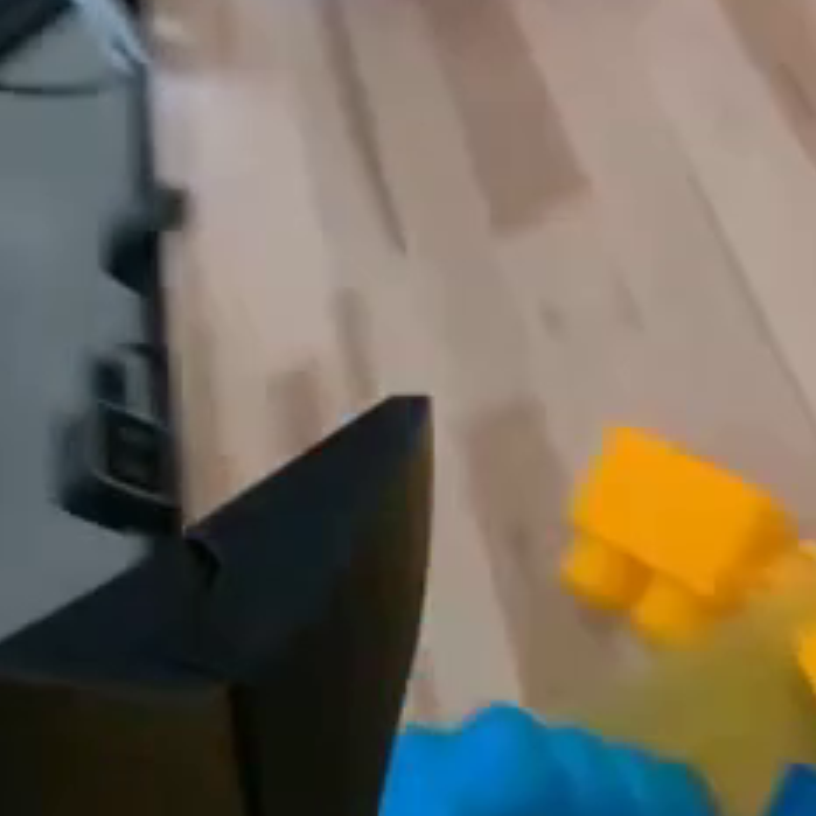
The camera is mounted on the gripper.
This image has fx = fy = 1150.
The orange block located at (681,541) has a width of 0.065 meters.
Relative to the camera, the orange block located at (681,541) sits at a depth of 0.364 meters.
